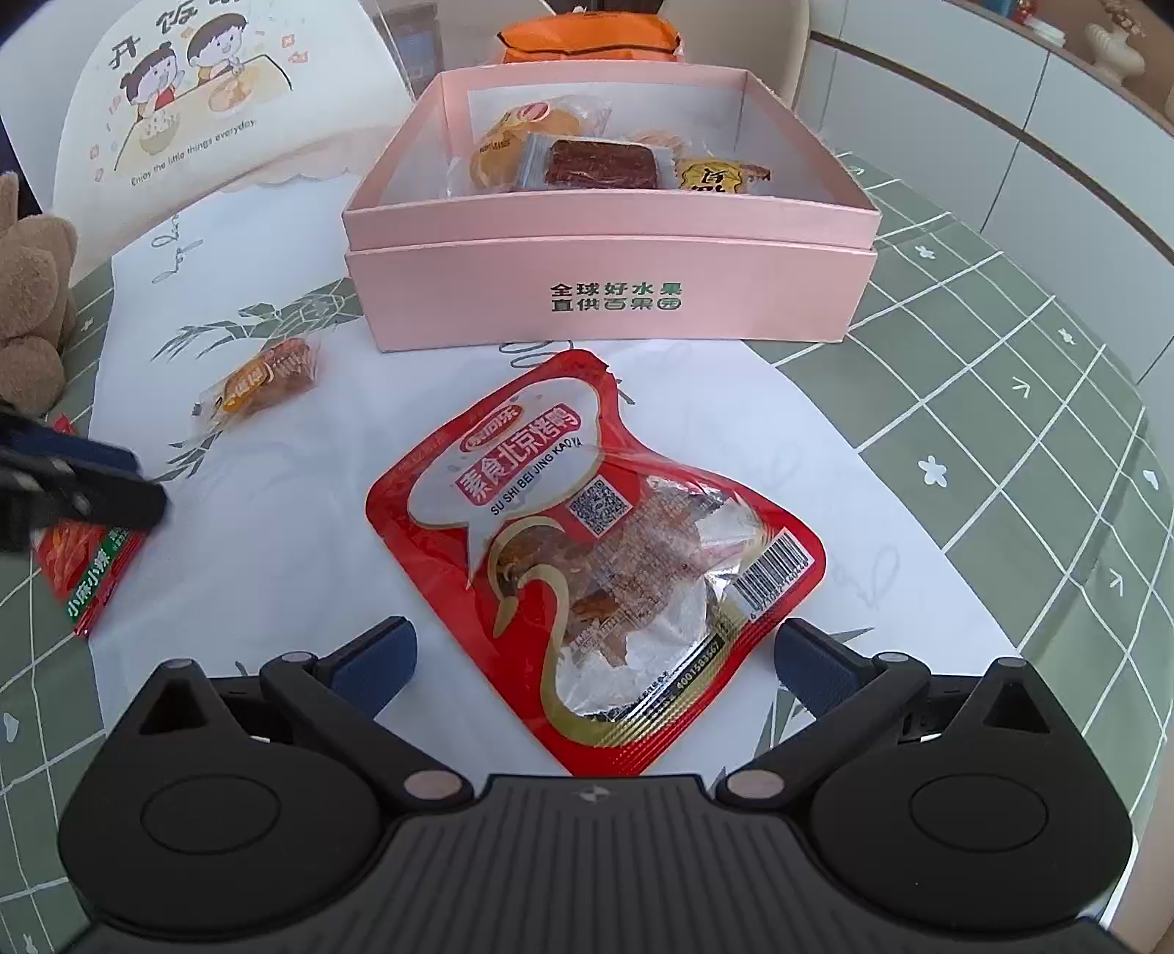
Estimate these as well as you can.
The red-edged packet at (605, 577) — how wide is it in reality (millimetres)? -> 82 mm
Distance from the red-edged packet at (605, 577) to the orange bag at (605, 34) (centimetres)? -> 41.8 cm
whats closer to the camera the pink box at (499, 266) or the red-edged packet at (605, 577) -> The red-edged packet
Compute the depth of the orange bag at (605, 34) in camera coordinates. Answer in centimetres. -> 31.6 cm
